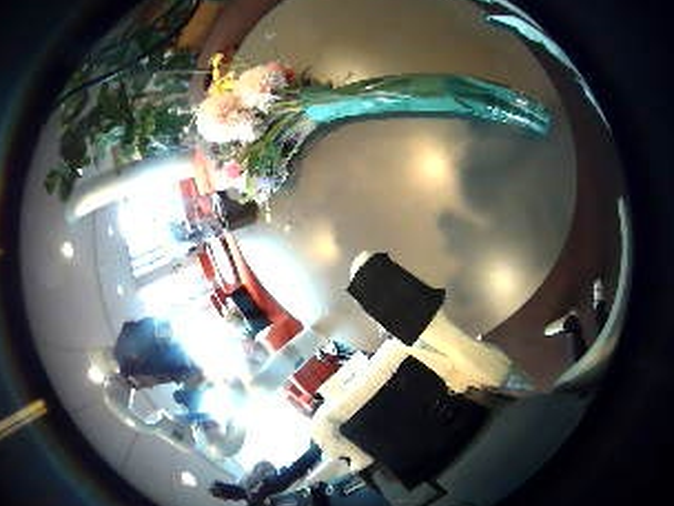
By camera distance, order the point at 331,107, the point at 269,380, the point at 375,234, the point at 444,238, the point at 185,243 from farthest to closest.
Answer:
the point at 269,380, the point at 185,243, the point at 375,234, the point at 444,238, the point at 331,107

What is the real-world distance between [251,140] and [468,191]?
0.937 feet

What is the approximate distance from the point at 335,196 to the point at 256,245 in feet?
1.171

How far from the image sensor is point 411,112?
14.5cm

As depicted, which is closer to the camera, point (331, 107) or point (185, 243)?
point (331, 107)

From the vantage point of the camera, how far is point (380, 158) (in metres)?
0.193

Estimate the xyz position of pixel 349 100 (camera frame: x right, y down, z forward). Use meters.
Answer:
(0.016, -0.158, 0.134)

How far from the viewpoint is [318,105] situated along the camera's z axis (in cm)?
14.9

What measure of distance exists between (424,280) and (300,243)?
0.247 m

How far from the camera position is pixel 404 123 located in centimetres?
15.6

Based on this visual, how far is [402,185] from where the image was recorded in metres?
0.191

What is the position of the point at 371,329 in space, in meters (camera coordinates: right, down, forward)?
(0.070, 0.154, 0.320)

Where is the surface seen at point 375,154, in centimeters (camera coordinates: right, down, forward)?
(5.2, -12.6, 19.3)

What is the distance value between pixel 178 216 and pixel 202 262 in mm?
3474

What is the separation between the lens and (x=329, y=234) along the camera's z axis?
0.958 feet

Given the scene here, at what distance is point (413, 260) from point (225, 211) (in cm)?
40.9

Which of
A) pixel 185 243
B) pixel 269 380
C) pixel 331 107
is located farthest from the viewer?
pixel 269 380

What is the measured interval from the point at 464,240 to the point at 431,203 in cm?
6.0

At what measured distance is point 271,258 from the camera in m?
0.460

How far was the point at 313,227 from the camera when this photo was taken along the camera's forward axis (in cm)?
30.9

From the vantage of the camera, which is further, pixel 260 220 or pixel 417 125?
pixel 260 220

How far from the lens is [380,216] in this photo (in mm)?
225

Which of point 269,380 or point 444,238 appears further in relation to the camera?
point 269,380
